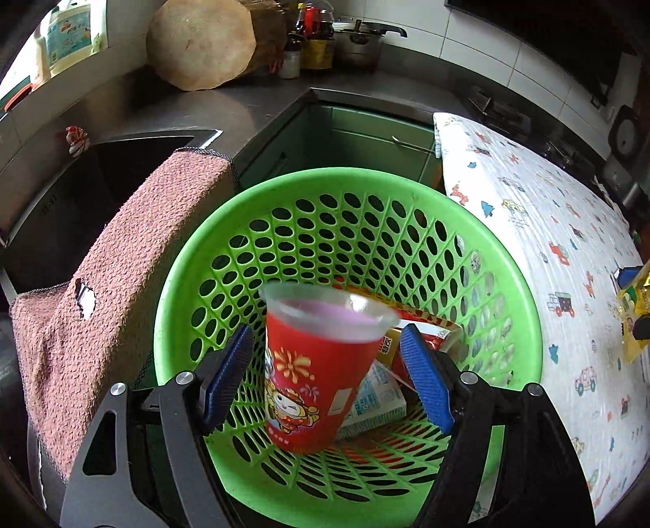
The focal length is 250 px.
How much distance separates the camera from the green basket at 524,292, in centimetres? 15.6 cm.
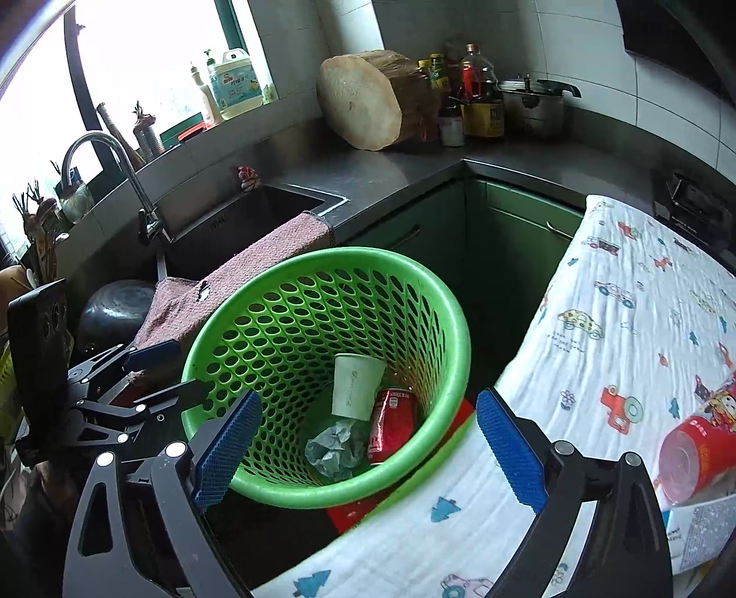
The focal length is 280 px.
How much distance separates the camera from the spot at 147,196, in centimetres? 51.0 cm.
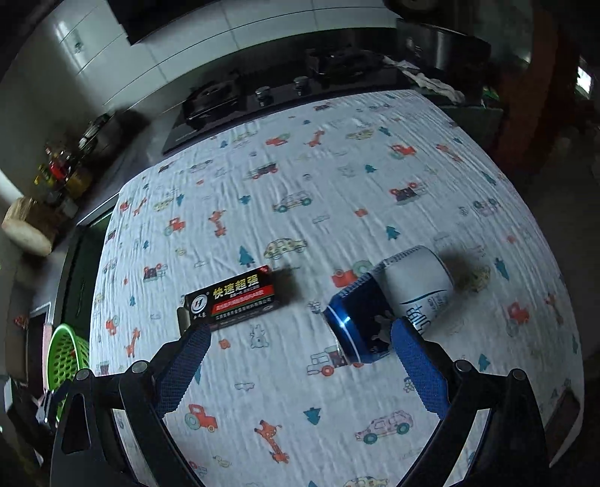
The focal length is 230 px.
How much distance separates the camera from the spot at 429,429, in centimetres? 14.8 cm.
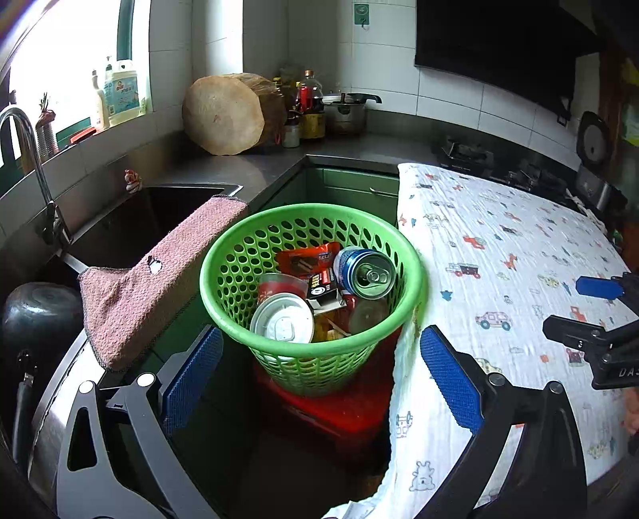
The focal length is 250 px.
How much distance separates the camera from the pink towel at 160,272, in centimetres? 30.5 cm.
